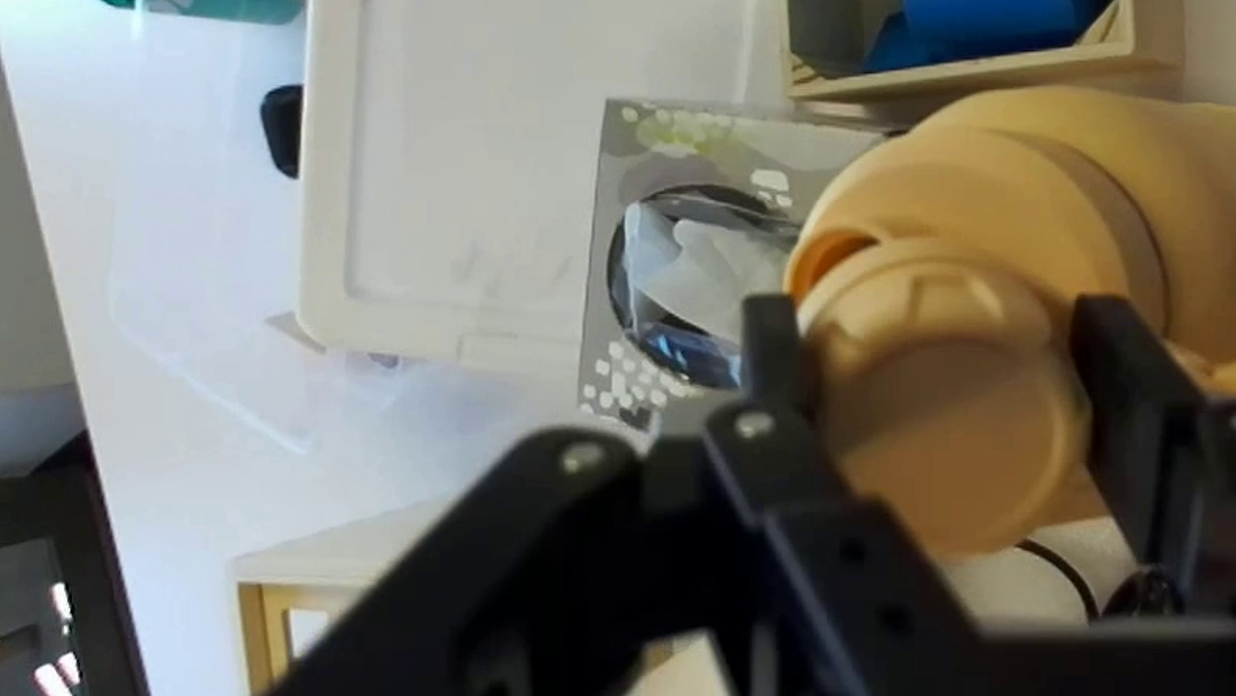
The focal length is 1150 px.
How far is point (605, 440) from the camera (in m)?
0.12
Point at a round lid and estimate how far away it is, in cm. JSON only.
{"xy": [953, 407], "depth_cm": 15.7}
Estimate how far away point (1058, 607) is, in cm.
44.5
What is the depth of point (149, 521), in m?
0.90
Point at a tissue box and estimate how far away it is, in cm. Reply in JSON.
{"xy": [718, 172], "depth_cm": 37.7}
